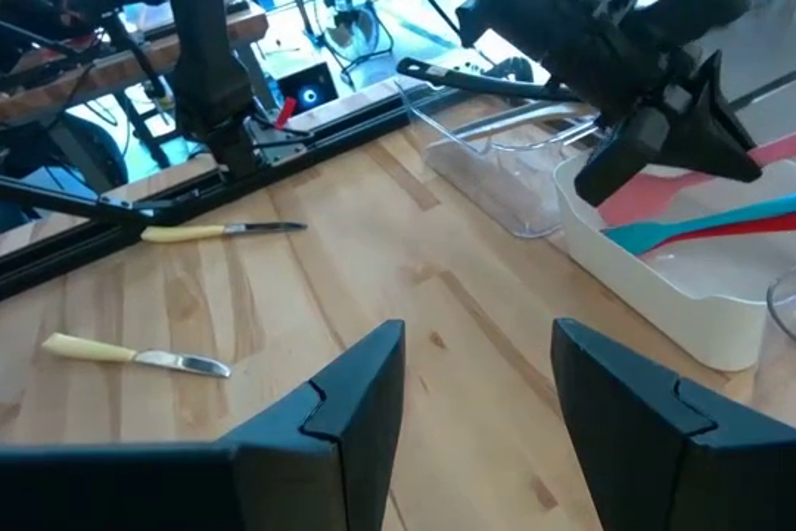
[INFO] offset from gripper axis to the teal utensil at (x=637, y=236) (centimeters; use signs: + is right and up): 15, -6
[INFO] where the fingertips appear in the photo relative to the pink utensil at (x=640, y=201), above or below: below
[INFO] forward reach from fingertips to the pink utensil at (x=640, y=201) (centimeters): 29
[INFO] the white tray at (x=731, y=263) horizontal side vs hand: right
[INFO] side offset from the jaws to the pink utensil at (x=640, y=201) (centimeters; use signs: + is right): 15
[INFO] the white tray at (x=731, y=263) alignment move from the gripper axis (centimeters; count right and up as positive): 22, -8
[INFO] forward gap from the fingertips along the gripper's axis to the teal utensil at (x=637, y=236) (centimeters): 28
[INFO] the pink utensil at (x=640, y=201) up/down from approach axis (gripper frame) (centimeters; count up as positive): -4
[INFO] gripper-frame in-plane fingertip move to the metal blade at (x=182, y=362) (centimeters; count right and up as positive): -24, -18
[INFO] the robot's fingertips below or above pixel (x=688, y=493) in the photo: above
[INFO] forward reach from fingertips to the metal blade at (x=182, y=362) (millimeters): 273
